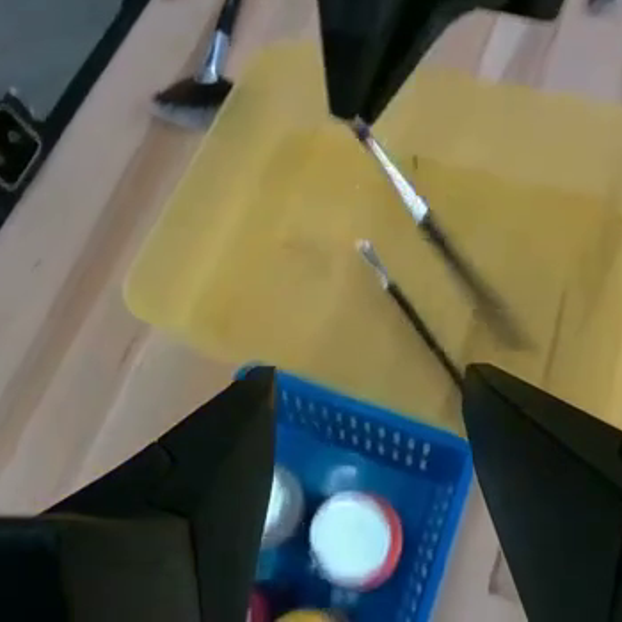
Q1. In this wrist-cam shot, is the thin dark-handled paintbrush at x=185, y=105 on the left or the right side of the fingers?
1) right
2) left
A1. 2) left

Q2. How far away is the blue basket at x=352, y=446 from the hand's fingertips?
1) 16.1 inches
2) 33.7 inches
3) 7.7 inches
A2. 3) 7.7 inches

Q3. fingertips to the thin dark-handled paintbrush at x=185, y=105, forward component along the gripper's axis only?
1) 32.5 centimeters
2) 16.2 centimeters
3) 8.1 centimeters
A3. 1) 32.5 centimeters

